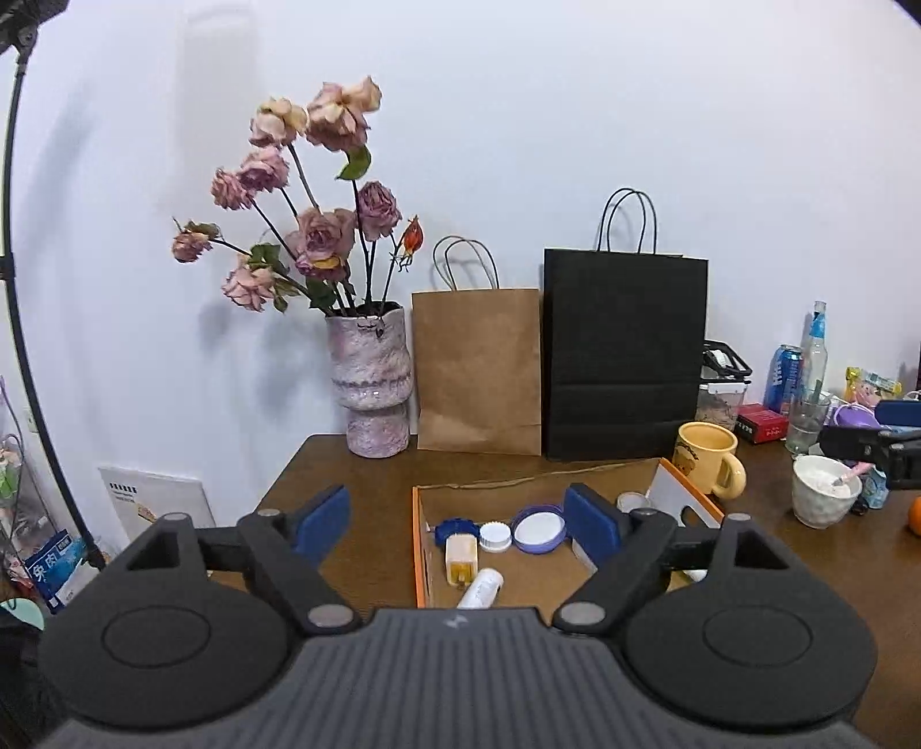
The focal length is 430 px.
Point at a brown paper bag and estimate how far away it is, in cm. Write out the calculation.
Location: (475, 339)
Opposite edges: (476, 241), (476, 452)
Size in the image = 452 − 241 = 211 px
Actual size ≈ 34.7 cm
Distance = focal length × actual size / size in the image = 430 × 34.7 / 211 = 70.7 cm
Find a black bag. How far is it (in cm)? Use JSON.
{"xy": [625, 318], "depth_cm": 59.8}
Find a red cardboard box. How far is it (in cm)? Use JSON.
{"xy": [759, 425], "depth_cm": 64.4}
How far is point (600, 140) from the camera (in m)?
0.604
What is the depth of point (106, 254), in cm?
70.4
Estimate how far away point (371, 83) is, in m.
0.356
